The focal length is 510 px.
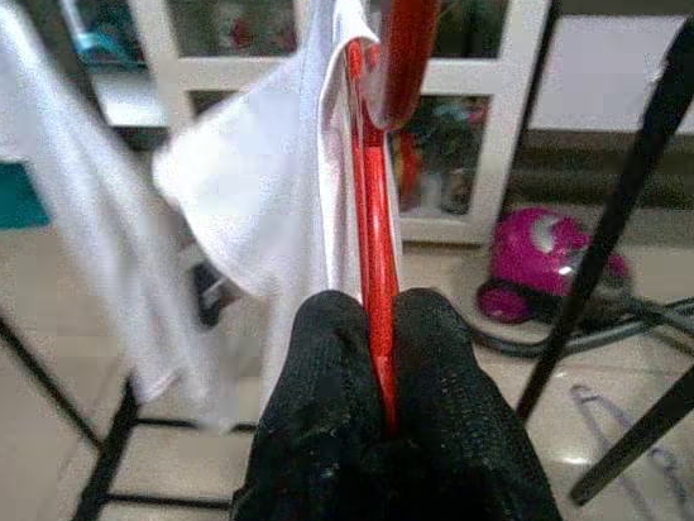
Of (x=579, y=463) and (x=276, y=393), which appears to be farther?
(x=579, y=463)

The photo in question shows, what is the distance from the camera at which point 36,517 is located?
79.6 centimetres

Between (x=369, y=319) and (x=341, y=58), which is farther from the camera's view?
(x=341, y=58)

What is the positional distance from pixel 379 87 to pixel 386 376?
4.3 cm

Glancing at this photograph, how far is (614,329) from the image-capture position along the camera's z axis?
101.2 cm

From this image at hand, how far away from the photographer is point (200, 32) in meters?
0.954

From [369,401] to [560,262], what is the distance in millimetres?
987

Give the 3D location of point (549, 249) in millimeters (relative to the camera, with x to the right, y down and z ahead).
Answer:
(388, -20, 984)

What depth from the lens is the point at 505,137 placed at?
99.5cm

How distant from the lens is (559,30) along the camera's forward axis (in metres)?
0.851

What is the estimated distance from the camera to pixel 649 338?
3.512 ft

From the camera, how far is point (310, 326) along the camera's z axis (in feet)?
0.268

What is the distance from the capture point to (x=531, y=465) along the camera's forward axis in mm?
60

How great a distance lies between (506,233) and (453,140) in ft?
0.709

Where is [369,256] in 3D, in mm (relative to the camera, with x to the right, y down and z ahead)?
(4, -1, 92)

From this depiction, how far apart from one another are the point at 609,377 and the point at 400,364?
3.539 feet

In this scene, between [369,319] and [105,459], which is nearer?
[369,319]

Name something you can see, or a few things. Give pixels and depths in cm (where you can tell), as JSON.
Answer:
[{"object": "pink vacuum", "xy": [542, 269], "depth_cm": 98.4}, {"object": "red hanger", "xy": [373, 214]}, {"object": "loose hanger", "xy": [637, 464]}]
